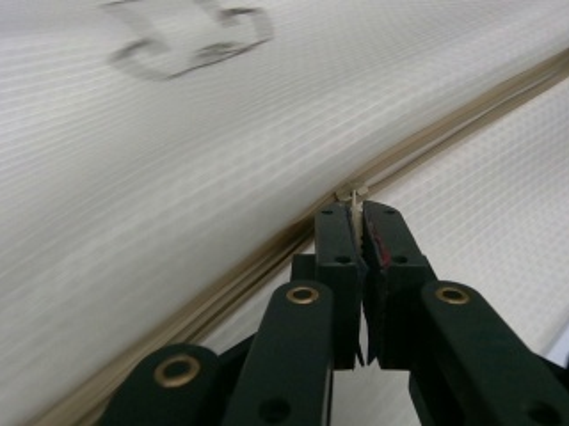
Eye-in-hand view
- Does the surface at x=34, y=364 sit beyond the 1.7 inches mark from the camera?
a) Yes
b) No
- a) Yes
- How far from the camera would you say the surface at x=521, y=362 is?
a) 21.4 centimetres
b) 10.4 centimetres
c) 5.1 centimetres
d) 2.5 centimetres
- c) 5.1 centimetres
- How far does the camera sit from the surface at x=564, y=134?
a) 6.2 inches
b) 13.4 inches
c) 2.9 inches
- a) 6.2 inches
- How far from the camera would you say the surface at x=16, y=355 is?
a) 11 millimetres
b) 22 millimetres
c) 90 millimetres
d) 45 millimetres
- c) 90 millimetres
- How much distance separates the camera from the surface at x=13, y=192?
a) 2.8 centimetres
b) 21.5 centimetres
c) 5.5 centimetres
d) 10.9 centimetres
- d) 10.9 centimetres
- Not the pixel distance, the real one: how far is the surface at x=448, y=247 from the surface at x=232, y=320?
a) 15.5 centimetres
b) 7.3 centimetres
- b) 7.3 centimetres
